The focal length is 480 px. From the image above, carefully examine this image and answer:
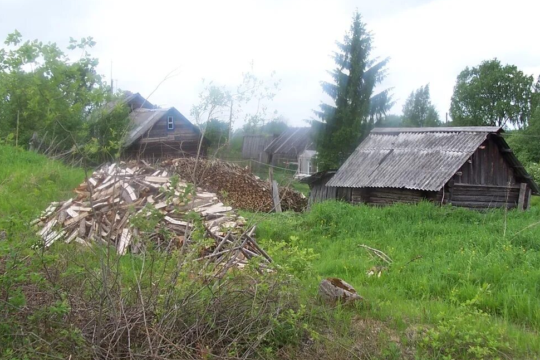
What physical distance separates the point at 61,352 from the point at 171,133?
82.3 ft

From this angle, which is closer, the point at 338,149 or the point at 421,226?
the point at 421,226

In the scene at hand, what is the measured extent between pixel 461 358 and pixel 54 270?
406cm

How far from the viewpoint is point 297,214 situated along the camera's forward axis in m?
13.7

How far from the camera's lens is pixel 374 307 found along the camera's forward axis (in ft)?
18.8

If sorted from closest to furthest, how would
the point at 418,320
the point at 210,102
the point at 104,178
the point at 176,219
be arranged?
the point at 210,102, the point at 418,320, the point at 176,219, the point at 104,178

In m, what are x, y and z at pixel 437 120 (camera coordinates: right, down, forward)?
(19.90, -7.10, 56.95)

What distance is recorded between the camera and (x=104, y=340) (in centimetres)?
395

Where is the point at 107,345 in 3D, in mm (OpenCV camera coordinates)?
(-1348, 1370, 3956)

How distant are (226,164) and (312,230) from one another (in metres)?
6.11

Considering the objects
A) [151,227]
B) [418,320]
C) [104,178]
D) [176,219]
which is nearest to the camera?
[151,227]

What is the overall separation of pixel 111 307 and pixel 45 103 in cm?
177

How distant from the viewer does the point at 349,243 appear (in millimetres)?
9952

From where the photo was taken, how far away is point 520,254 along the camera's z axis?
7744 mm

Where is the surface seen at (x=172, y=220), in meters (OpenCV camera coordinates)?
(-2.01, 0.83, 9.83)

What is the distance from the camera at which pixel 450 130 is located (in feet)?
60.6

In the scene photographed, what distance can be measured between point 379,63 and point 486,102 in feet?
90.0

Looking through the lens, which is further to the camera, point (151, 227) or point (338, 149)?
point (338, 149)

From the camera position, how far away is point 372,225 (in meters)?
11.6

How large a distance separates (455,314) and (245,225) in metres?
5.42

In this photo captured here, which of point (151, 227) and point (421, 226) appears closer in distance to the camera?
point (151, 227)

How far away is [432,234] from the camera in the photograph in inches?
418

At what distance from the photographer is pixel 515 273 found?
22.1ft
